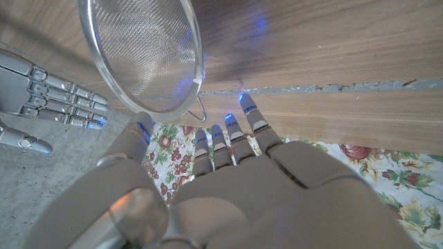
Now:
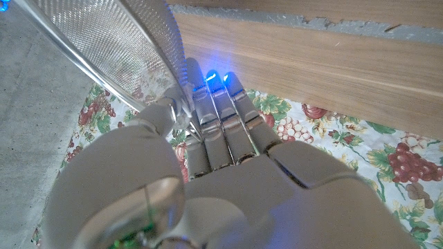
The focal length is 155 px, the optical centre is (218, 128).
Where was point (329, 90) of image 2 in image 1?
[366, 132]
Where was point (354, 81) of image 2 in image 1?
[391, 122]
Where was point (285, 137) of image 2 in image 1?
hidden
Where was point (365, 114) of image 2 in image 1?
[422, 148]
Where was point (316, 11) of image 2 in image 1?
[326, 81]
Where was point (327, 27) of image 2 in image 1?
[342, 89]
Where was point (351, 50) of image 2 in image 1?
[374, 100]
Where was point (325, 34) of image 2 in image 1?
[341, 93]
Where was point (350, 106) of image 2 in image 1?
[398, 143]
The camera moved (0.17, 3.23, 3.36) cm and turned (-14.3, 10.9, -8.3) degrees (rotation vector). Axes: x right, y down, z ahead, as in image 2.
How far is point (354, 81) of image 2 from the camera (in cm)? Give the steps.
In image 1: (391, 122)
Lens distortion: small, but non-square pixels can throw off triangulation
Estimated depth ≈ 26.0 cm
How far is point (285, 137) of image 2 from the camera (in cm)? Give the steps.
In image 1: hidden, so can't triangulate
Estimated depth ≈ 41.9 cm
